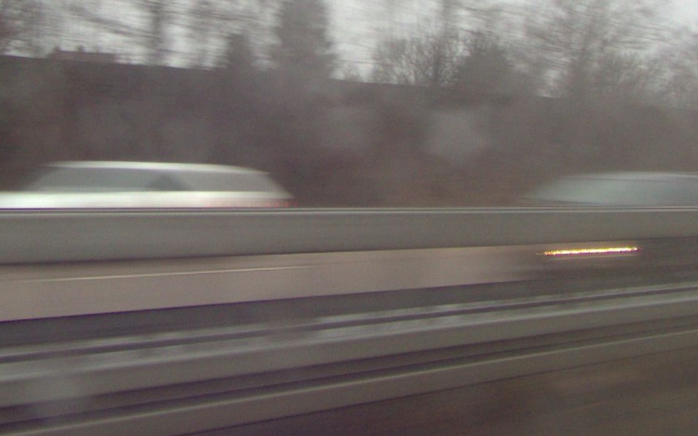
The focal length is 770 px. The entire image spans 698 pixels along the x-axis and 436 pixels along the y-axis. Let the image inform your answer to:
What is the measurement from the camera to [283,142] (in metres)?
29.0

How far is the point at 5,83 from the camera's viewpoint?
78.8 ft

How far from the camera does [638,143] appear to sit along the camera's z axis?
132 feet

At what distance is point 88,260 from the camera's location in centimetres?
281

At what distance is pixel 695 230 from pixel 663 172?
37.6 meters

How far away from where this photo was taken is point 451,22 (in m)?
32.7

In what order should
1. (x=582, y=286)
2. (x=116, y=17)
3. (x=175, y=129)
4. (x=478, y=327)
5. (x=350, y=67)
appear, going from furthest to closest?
(x=350, y=67), (x=175, y=129), (x=116, y=17), (x=582, y=286), (x=478, y=327)

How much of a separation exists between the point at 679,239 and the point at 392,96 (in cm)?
2810

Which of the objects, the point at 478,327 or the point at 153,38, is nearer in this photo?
the point at 478,327

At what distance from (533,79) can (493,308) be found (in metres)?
31.7

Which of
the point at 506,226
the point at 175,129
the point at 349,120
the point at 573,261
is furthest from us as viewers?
the point at 349,120

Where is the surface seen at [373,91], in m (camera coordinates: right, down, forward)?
(1.00, -5.38, 34.64)

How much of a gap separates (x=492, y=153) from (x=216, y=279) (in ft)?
112

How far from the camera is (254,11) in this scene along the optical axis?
2315 cm

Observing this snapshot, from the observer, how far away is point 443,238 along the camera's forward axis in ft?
13.4

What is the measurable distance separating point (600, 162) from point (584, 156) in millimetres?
3770

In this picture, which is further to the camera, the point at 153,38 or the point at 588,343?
the point at 153,38

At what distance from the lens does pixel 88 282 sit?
9.49 feet

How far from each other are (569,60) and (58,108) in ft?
86.3

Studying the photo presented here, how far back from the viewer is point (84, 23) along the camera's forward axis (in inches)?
822

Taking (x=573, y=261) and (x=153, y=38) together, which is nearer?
(x=573, y=261)

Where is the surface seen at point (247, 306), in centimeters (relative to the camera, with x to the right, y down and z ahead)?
(-54, 45, 405)

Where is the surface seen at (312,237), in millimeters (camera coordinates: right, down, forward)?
(-173, 86, 3539)
